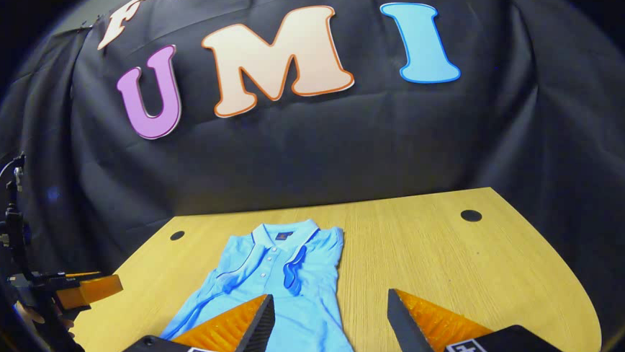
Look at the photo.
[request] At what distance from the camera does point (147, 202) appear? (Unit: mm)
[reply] 722
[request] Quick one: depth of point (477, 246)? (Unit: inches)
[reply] 13.2
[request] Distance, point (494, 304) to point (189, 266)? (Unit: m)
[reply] 0.607
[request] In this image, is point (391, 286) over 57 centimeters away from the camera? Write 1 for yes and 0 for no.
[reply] 0
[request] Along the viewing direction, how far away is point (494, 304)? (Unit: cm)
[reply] 20.3
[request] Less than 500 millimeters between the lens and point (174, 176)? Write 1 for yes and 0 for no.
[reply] 0
